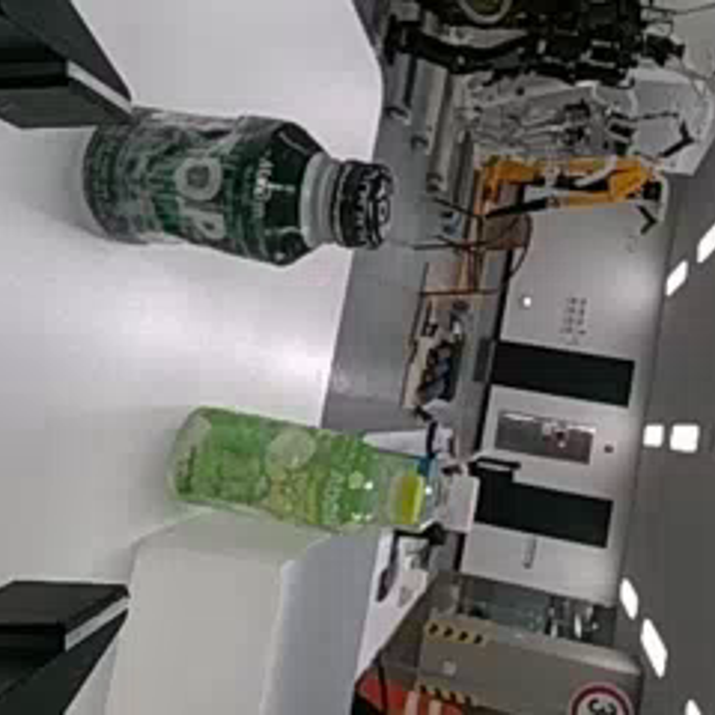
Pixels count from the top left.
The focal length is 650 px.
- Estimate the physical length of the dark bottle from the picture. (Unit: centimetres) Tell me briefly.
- Probably 13.3 cm.
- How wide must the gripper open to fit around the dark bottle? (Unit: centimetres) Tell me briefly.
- Roughly 5.7 cm.
